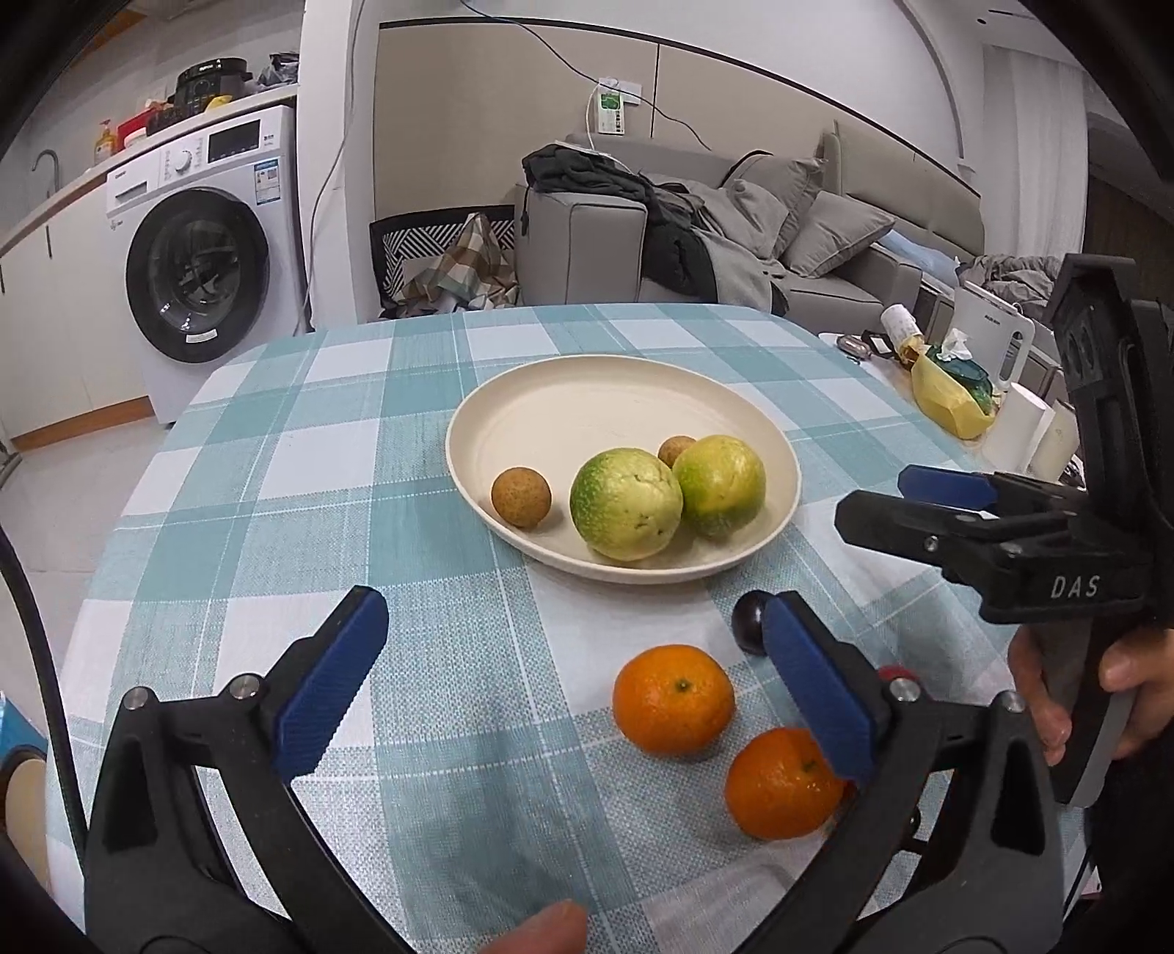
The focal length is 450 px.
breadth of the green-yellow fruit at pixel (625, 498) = 0.058m
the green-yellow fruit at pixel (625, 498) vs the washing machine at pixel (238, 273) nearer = the green-yellow fruit
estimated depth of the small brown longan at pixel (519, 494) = 0.246m
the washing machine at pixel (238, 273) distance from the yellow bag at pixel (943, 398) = 1.783m
